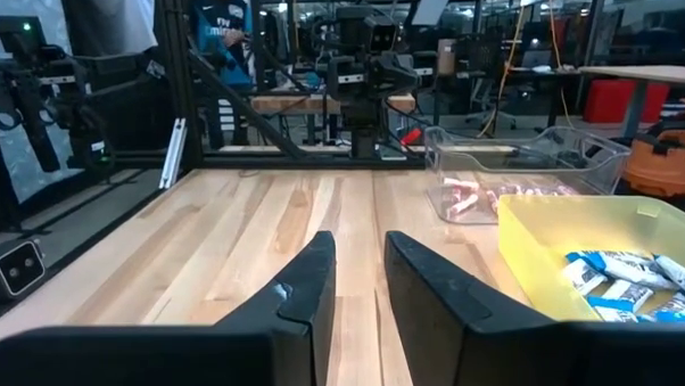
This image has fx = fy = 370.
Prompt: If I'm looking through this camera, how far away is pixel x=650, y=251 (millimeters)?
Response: 441 millimeters

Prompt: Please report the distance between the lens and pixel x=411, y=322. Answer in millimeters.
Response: 85 millimeters

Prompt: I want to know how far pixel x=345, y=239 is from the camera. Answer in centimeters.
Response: 47.8 centimeters

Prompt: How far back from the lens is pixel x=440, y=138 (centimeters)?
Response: 59.6 centimeters

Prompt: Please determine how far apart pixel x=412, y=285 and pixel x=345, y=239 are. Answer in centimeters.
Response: 39.8 centimeters

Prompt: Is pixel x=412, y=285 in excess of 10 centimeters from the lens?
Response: nope

